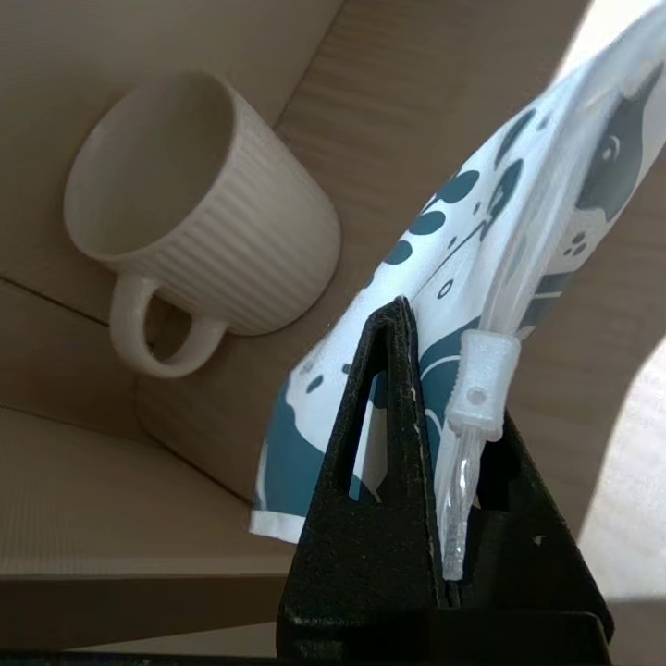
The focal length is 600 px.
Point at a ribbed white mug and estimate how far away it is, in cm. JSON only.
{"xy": [208, 215], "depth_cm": 22.4}
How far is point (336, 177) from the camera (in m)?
0.324
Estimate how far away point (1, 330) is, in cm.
26.1
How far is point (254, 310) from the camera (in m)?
0.277
